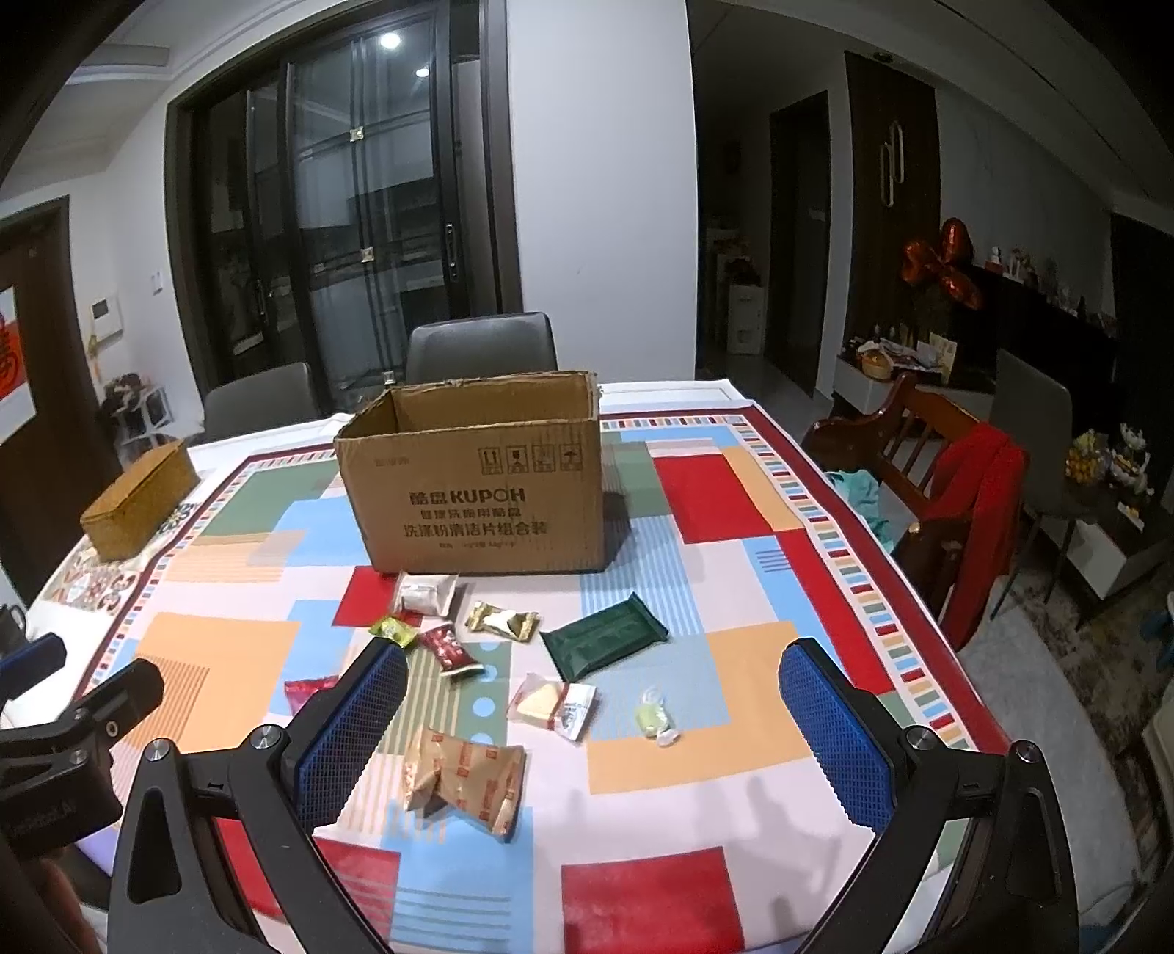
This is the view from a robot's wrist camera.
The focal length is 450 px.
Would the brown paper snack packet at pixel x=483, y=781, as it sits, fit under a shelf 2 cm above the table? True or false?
False.
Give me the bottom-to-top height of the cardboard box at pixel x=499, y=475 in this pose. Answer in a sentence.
The cardboard box at pixel x=499, y=475 stands 15.3 cm high.
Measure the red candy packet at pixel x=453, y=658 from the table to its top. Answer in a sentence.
The red candy packet at pixel x=453, y=658 stands 2.0 cm high.
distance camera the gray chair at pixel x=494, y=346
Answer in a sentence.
From the lens, the gray chair at pixel x=494, y=346 is about 102.8 cm away.
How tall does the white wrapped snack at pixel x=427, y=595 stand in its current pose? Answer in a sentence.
The white wrapped snack at pixel x=427, y=595 stands 2.7 cm high.
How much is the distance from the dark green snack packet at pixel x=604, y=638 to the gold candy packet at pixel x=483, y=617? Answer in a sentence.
The vector from the dark green snack packet at pixel x=604, y=638 to the gold candy packet at pixel x=483, y=617 has a length of 10.7 cm.
